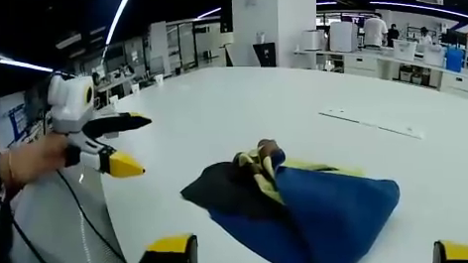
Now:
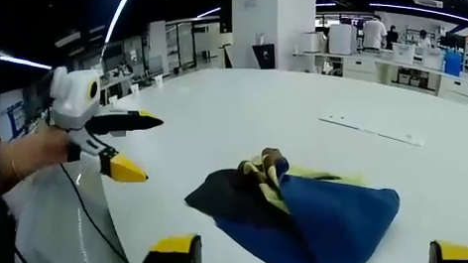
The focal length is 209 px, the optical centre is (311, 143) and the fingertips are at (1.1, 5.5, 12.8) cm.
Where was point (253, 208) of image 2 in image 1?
[248, 201]
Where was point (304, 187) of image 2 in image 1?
[301, 178]
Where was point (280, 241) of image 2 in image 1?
[275, 234]
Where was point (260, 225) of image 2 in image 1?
[254, 217]
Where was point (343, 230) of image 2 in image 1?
[340, 222]
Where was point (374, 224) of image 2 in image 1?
[373, 216]
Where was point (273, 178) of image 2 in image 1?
[268, 168]
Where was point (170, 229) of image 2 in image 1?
[166, 224]
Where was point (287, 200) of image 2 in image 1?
[282, 191]
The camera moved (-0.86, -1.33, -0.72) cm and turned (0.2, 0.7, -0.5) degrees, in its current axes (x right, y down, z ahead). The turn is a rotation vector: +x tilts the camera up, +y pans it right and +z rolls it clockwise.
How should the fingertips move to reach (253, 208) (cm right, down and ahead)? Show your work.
In image 1: (248, 201)
Lens distortion: small
With the camera's turn undone = (248, 201) rotated by (-0.2, -0.7, 0.5) degrees = (245, 201)
Shift in x = 245 − 253 = -8 px, too small to triangulate
Estimated depth ≈ 28.9 cm
Right of the camera ≈ -8.6 cm
Down from the camera ≈ 9.6 cm
From the fingertips = (right, down, depth) − fingertips = (-8.6, 9.6, 28.9) − (1.1, 5.5, 12.8) = (-9.7, 4.1, 16.1) cm
If I closed now, would that point be between the fingertips? no
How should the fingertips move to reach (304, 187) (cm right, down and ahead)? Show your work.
In image 1: (301, 178)
Lens distortion: small
With the camera's turn undone = (301, 178) rotated by (-0.2, -0.7, 0.5) degrees = (298, 179)
Shift in y = 179 − 187 = -8 px, too small to triangulate
Estimated depth ≈ 27.9 cm
Right of the camera = (x − centre x) × depth ÷ focal length = (304 − 311) × 27.9 ÷ 209 = -0.9 cm
Down from the camera = (y − centre y) × depth ÷ focal length = (187 − 143) × 27.9 ÷ 209 = 5.9 cm
From the fingertips = (right, down, depth) − fingertips = (-0.9, 5.9, 27.9) − (1.1, 5.5, 12.8) = (-2.0, 0.4, 15.1) cm
If I closed now, would that point be between the fingertips? no
